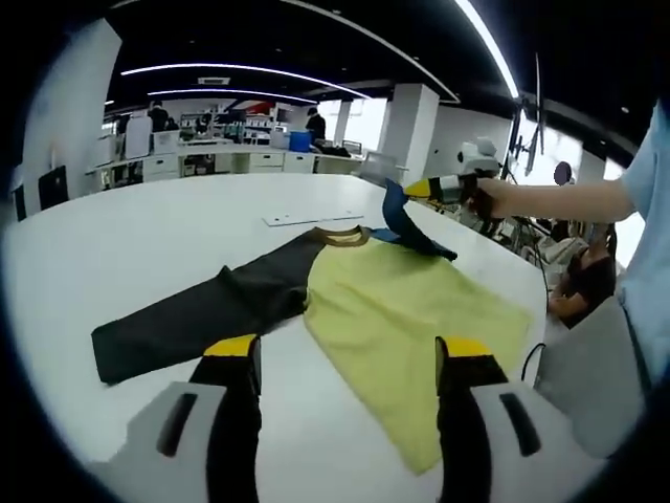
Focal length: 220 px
range the brown collar at (340, 236) to the spot at pixel (161, 210) = 50 centimeters
the thin white strip at (314, 218) distance from the spot at pixel (348, 85) = 600 centimeters
the black sleeve at (199, 314) to the spot at pixel (529, 197) dist = 51 centimeters
the spot at pixel (372, 392) ↔ the spot at pixel (297, 152) distance = 271 centimeters
camera-nearest of the brown collar at (340, 236) and the black sleeve at (199, 314) = The black sleeve
camera depth of the thin white strip at (314, 218) = 56 centimeters
the spot at pixel (297, 152) distance to camera = 249 centimeters
the spot at pixel (348, 85) distance from lens = 481 centimeters
